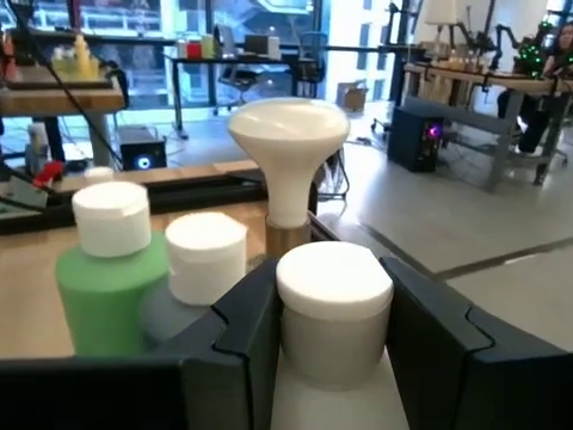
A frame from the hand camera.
Seen from the camera, the white bottle near (332, 287) lies at a depth of 3.2in.
Seen from the camera, the spot at (75, 274) lies at a depth of 6.0in.
From the lens, the spot at (498, 65) is about 121.0in away.
